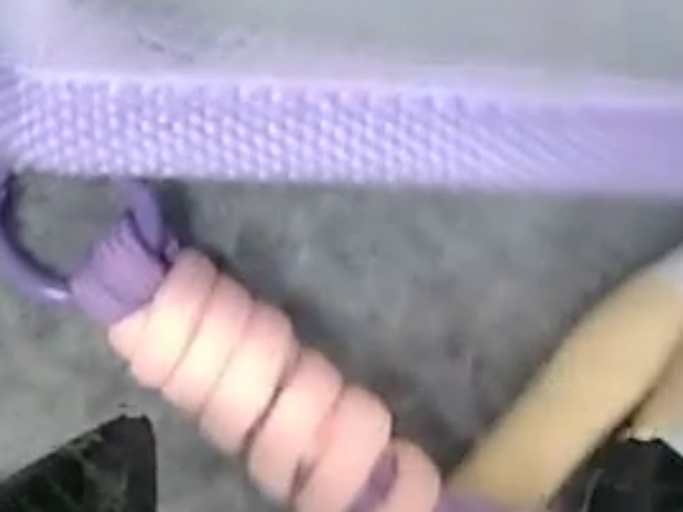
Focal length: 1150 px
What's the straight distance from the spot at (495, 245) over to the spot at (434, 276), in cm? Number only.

0.9

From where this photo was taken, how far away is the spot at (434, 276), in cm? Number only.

14.8

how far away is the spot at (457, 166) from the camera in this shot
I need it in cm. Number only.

13.7

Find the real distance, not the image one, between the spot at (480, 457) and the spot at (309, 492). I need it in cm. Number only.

2.9

